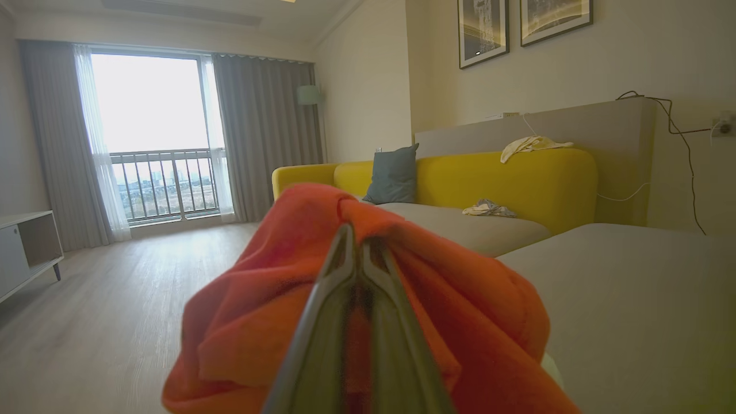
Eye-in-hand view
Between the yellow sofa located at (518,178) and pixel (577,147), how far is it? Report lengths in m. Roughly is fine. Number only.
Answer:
0.33
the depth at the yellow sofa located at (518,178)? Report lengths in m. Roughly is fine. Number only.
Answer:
1.34
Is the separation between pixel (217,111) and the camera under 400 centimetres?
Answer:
Yep.
